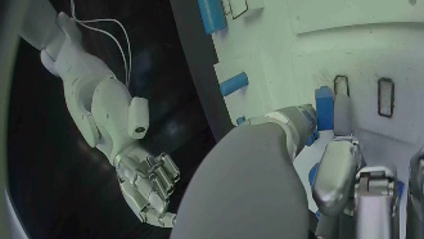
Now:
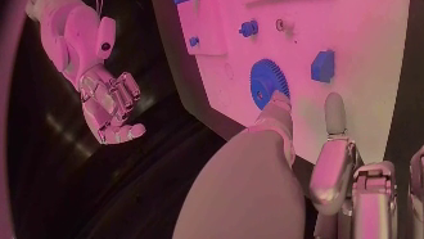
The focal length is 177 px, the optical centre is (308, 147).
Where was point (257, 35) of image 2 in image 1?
[318, 142]
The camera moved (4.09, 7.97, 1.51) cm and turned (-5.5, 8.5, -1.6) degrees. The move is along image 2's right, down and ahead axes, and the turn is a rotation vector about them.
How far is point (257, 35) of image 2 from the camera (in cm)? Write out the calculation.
In image 1: (318, 142)
Lens distortion: too large to triangulate
Depth by eye ≈ 18.4 cm
